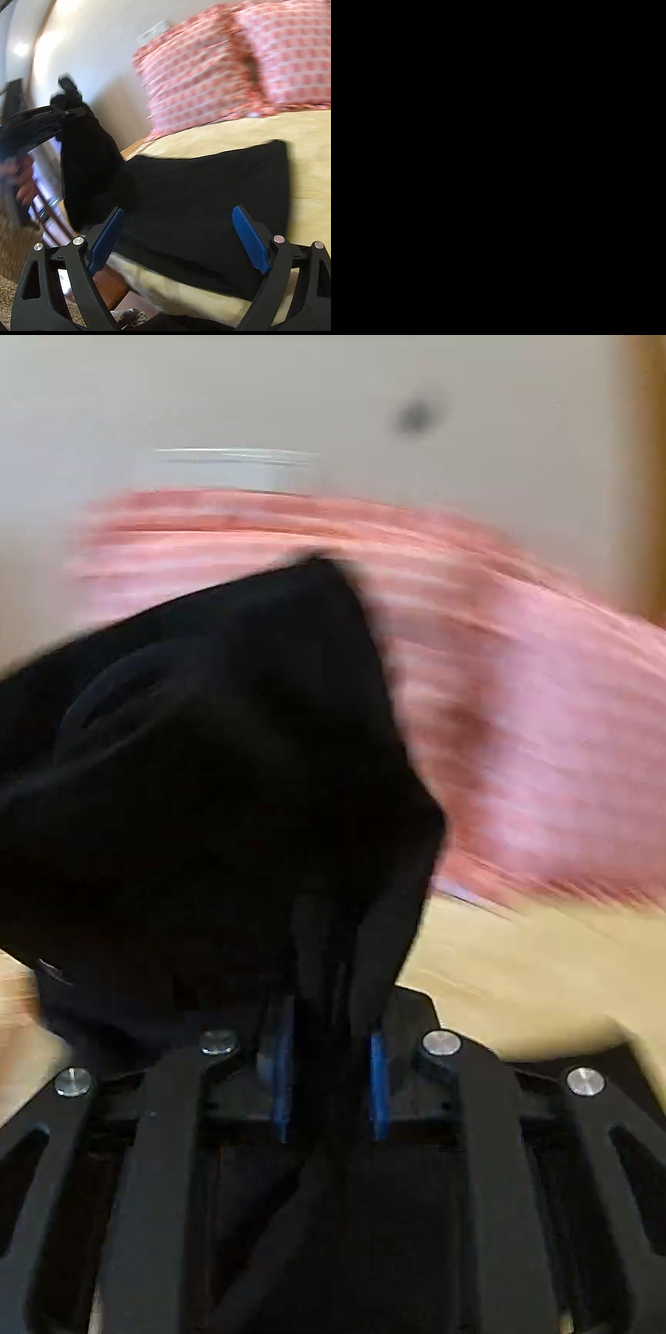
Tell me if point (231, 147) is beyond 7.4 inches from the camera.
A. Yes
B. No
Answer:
A
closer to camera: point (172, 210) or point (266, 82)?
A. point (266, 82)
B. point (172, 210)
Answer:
B
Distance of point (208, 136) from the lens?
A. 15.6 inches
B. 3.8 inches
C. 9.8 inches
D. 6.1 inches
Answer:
A
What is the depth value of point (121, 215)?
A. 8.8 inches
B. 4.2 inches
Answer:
B
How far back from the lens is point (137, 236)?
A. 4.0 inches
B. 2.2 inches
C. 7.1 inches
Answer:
C
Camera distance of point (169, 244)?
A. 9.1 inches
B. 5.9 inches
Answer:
B
